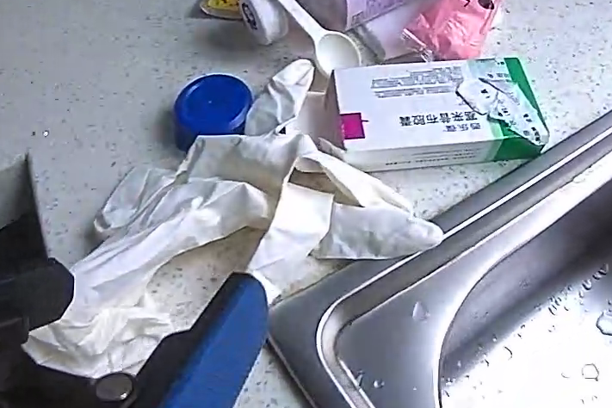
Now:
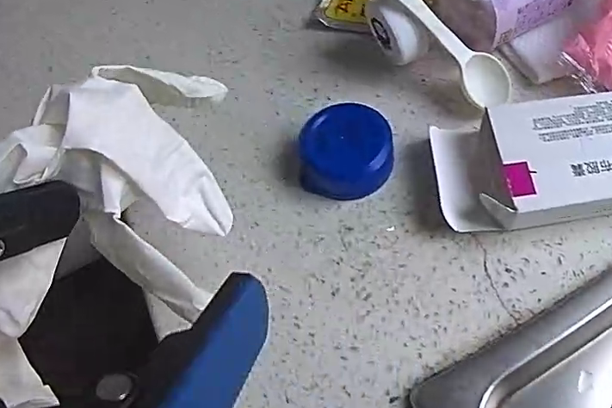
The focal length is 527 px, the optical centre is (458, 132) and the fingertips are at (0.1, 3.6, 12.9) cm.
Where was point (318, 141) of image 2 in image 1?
[190, 106]
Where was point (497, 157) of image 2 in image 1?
[336, 109]
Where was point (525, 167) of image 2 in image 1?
[358, 116]
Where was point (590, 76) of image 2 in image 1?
[429, 49]
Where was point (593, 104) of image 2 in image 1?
[428, 70]
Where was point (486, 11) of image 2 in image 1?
out of view
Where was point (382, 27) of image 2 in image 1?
[250, 10]
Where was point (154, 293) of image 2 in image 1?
[46, 228]
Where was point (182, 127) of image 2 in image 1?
[81, 101]
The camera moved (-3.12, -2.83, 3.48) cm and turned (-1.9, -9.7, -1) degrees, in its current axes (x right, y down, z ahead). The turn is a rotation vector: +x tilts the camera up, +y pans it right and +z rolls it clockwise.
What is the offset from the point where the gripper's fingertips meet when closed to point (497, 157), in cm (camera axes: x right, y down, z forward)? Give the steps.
Match in image 1: (336, 109)
Lens distortion: small
Without the rotation = (336, 109) rotated by (1.9, 9.7, 1) degrees = (428, 91)
Shift in x = 428 - 497 = -69 px
Pixels from centre = 428 - 458 = -30 px
Depth = (focal length * move right - pixels from centre * move ahead) / shift = (527 * (-3.12) - (-30) * 3.48) / (-69) = (-1644.24 - (-104.4)) / (-69) = -1539.84 / (-69) = 22.3 cm
Right of the camera = (x - centre x) * depth / focal length = (497 - 458) * 22.3 / 527 = 1.7 cm
Down from the camera = (y - centre y) * depth / focal length = (157 - 132) * 22.3 / 527 = 1.1 cm
Offset = (right, down, depth) - fingertips = (1.7, 1.1, 22.3) - (0.1, 3.6, 12.9) = (1.6, -2.5, 9.4) cm
Would the fingertips close on that exact spot? no
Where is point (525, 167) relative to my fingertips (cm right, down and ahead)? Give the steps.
Match in image 1: (358, 116)
Lens distortion: small
Without the rotation = (358, 116) rotated by (1.9, 9.7, 1) degrees = (449, 98)
Shift in x = 449 - 525 = -76 px
Pixels from centre = 449 - 458 = -9 px
Depth = (focal length * move right - pixels from centre * move ahead) / shift = (527 * (-3.12) - (-9) * 3.48) / (-76) = (-1644.24 - (-31.32)) / (-76) = -1612.92 / (-76) = 21.2 cm
Right of the camera = (x - centre x) * depth / focal length = (525 - 458) * 21.2 / 527 = 2.7 cm
Down from the camera = (y - centre y) * depth / focal length = (167 - 132) * 21.2 / 527 = 1.4 cm
Offset = (right, down, depth) - fingertips = (2.7, 1.4, 21.2) - (0.1, 3.6, 12.9) = (2.6, -2.2, 8.3) cm
Would the fingertips close on that exact spot? no
